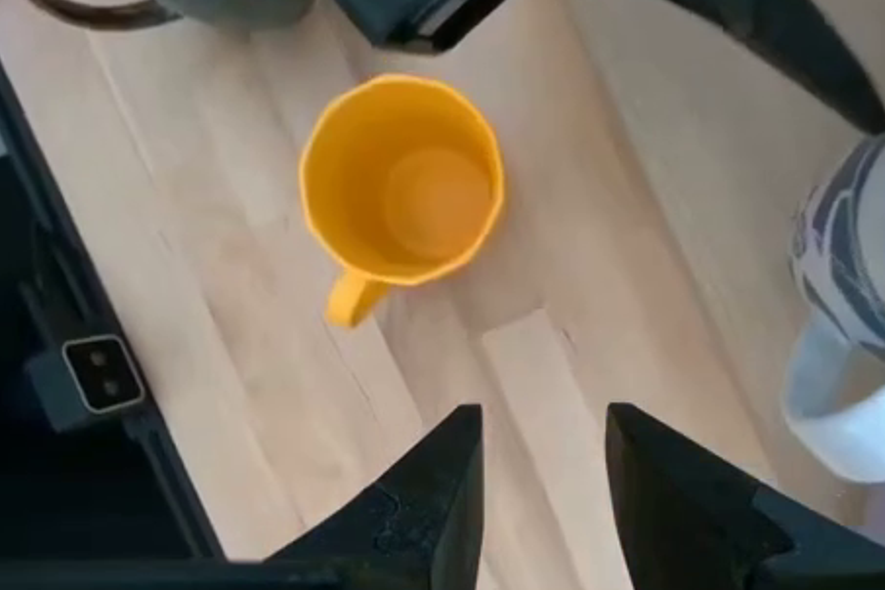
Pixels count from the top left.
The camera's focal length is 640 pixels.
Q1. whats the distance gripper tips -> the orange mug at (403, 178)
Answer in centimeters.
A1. around 27.4 centimeters

